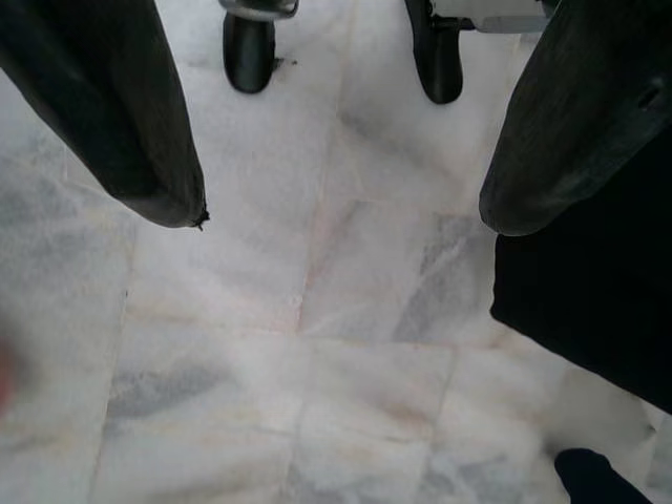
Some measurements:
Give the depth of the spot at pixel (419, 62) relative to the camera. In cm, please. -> approximately 61.4 centimetres
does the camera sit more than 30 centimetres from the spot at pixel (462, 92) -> yes
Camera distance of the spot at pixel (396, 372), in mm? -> approximately 746 millimetres
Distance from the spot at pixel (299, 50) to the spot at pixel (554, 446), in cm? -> approximately 91.7 centimetres
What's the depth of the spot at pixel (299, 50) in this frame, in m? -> approximately 0.585 metres
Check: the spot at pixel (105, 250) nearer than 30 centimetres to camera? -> no
